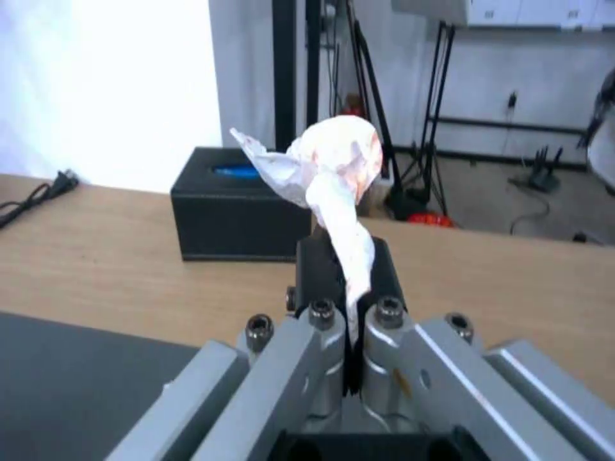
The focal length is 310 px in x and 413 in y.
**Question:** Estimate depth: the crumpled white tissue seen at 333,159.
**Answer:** 5.3 in.

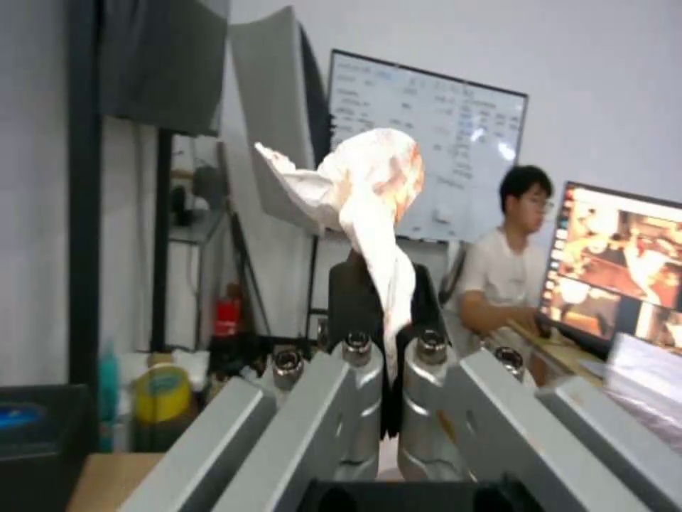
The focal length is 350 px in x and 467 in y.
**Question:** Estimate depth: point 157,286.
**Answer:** 45.7 in.

